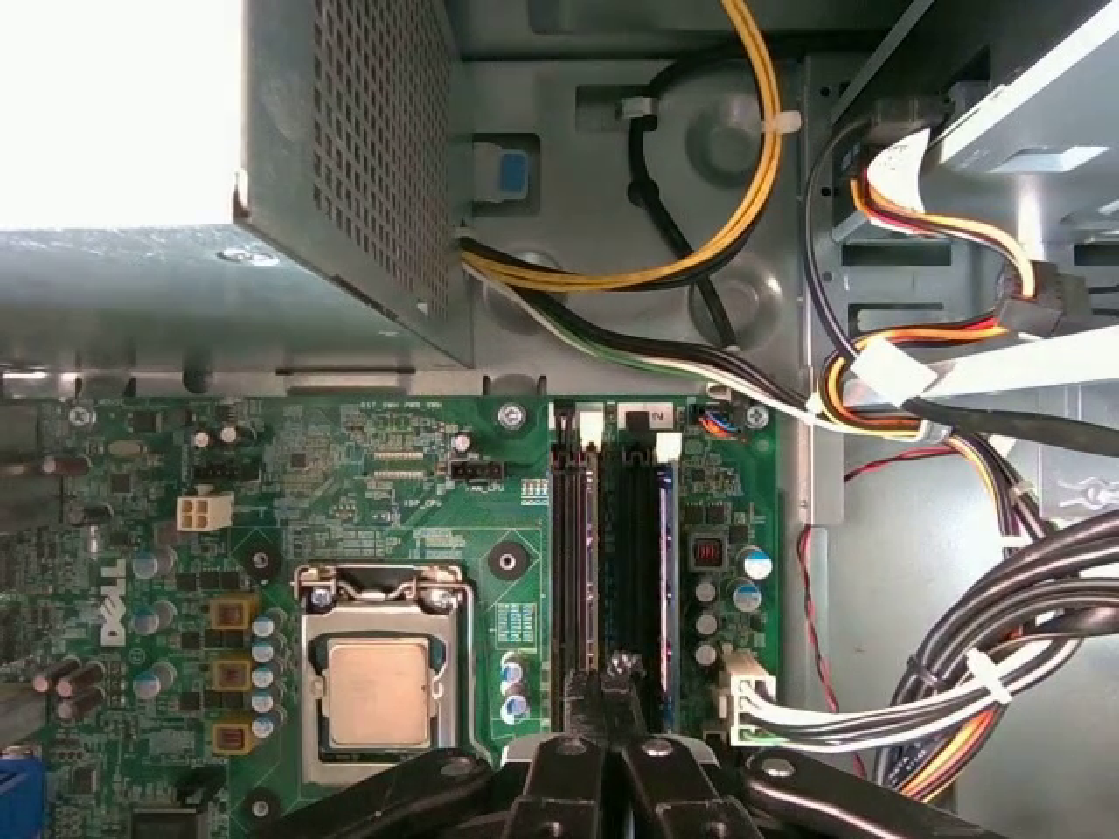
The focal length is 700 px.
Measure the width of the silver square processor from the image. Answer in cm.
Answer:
roughly 3.1 centimeters
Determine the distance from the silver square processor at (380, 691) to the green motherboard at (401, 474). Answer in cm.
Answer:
roughly 6.4 centimeters
